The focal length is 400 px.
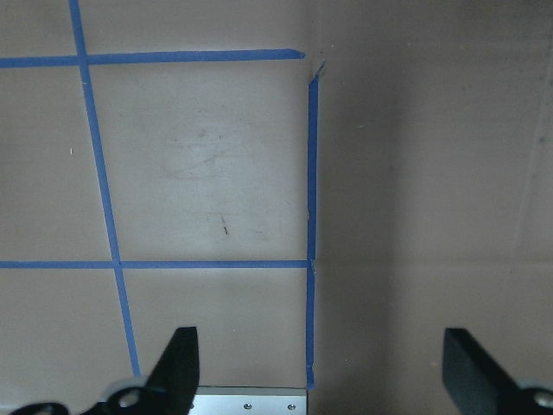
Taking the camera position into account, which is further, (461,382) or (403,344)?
(403,344)

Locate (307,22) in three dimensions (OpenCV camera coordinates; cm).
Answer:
(2.3, -18.2, 39.9)

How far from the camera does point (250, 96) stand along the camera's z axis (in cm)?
42.5

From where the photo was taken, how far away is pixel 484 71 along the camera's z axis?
410 mm

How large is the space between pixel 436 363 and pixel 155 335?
0.38 m

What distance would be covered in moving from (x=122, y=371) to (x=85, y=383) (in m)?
0.06

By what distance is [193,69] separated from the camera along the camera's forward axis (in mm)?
417

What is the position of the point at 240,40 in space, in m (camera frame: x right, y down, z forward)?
(-0.043, -0.167, 0.406)

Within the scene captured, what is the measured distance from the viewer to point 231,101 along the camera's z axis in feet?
1.40

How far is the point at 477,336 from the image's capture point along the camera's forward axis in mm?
520

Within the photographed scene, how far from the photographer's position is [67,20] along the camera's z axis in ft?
1.32

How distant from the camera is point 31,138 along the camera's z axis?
0.45 metres

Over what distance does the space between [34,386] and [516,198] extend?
0.68 meters

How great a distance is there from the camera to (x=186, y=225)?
18.79 inches

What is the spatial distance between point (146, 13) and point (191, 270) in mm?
288

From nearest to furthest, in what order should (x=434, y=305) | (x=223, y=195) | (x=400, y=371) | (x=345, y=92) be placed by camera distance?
(x=345, y=92) → (x=223, y=195) → (x=434, y=305) → (x=400, y=371)

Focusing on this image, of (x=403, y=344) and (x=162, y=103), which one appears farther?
(x=403, y=344)

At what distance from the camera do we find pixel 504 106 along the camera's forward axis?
42.1 centimetres

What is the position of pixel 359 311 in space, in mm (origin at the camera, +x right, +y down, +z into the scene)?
(96, 133, 511)

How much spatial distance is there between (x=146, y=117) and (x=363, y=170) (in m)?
0.24

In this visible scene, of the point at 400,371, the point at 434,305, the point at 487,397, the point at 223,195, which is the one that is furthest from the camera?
the point at 400,371

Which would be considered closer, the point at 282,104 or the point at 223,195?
the point at 282,104

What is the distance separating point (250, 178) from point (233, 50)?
0.444 feet
